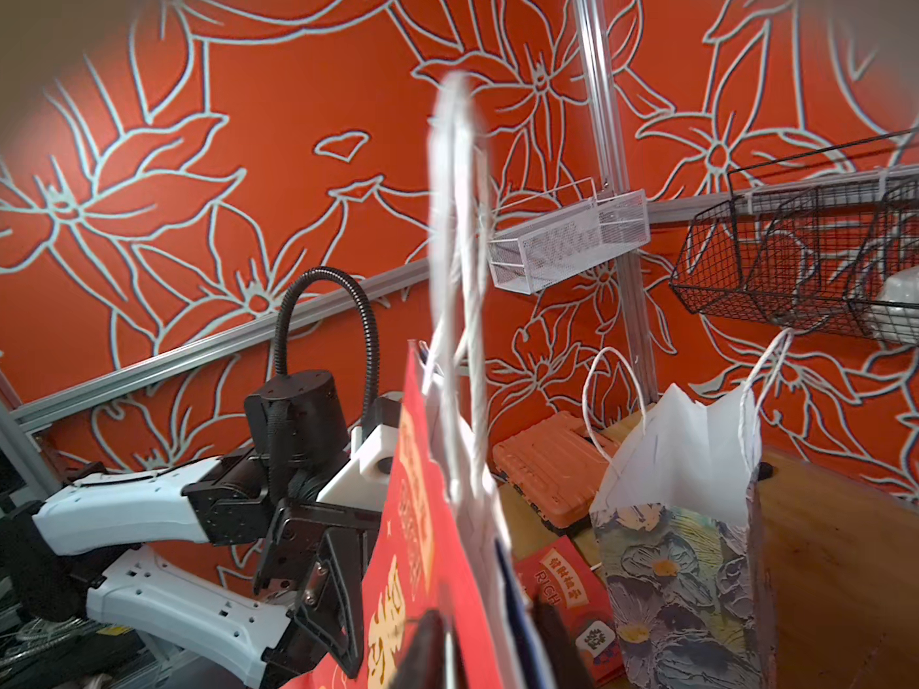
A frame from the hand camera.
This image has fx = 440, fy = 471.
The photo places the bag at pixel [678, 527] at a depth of 32.5 cm.
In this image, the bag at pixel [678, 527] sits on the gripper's right.
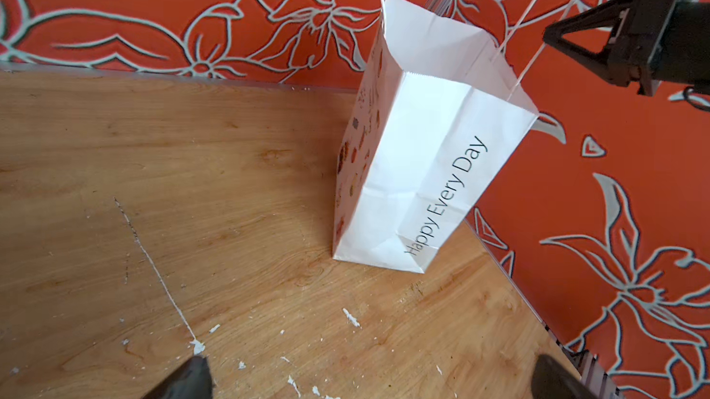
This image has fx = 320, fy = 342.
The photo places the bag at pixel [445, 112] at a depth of 30.7 cm.
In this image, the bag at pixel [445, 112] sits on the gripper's right.
